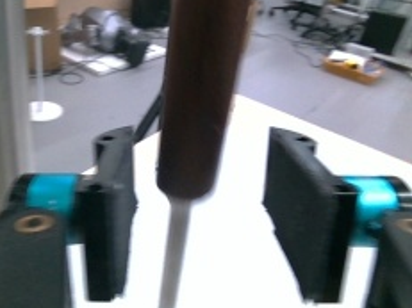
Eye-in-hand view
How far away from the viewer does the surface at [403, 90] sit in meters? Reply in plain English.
The depth is 3.11 metres.
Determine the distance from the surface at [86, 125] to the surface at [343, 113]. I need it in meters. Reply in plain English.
Just about 1.61 metres.
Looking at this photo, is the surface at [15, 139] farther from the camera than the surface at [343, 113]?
nope
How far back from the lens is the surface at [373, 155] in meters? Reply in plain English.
Close to 0.74 metres.
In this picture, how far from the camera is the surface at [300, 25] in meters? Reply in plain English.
The depth is 4.28 metres.
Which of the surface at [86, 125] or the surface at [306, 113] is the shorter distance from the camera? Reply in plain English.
The surface at [86, 125].
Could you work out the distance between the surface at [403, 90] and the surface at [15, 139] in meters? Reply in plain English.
It's about 3.40 metres.
